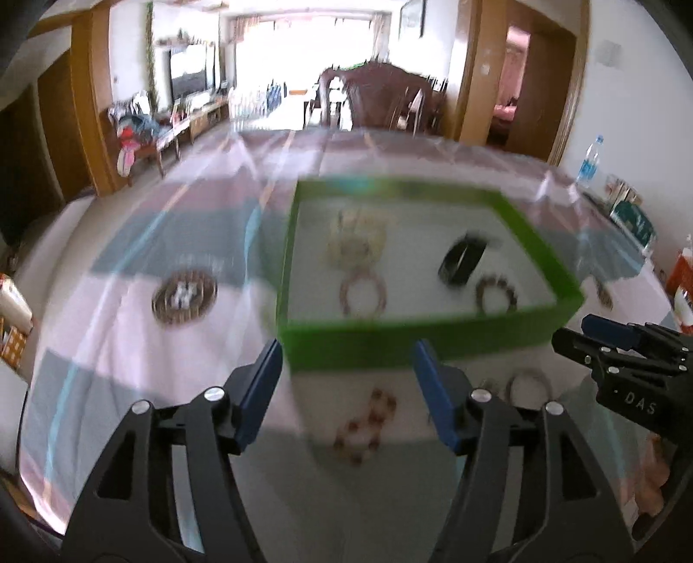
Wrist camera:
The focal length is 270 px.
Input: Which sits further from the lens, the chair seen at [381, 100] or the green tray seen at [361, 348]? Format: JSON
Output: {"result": "chair"}
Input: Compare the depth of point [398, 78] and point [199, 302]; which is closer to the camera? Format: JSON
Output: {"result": "point [199, 302]"}
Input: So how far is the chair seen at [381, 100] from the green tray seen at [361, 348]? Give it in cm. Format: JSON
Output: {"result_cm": 102.7}
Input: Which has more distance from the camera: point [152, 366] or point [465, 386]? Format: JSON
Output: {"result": "point [152, 366]"}
